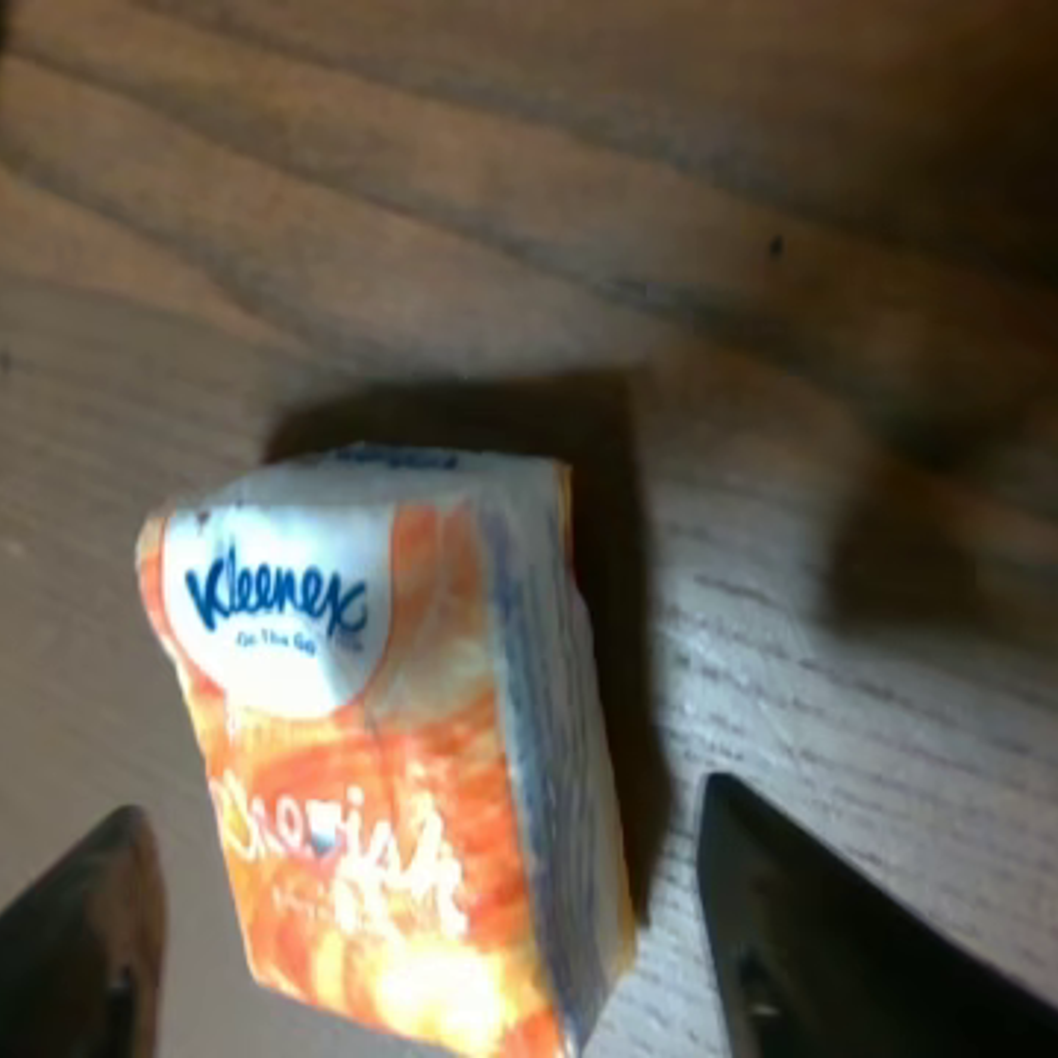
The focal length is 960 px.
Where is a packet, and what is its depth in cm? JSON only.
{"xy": [368, 618], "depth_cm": 10.2}
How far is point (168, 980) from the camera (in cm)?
19.4
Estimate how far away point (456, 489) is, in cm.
10.2
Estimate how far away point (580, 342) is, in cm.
11.2
